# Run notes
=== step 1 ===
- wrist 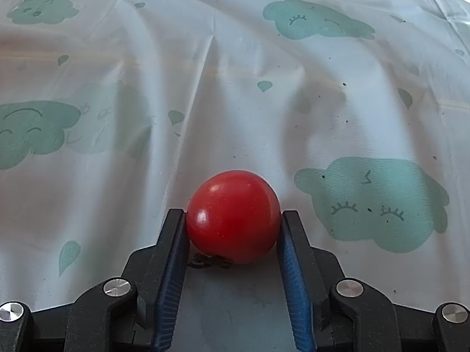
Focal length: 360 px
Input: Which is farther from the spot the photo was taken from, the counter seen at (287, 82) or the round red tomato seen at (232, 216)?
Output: It would be the counter.
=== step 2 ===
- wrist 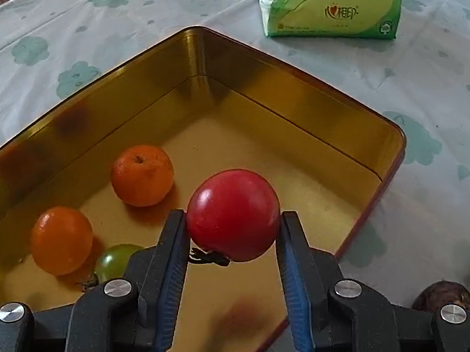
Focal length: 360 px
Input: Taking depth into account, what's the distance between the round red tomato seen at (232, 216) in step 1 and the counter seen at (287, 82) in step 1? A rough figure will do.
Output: Straight line: 9 centimetres.
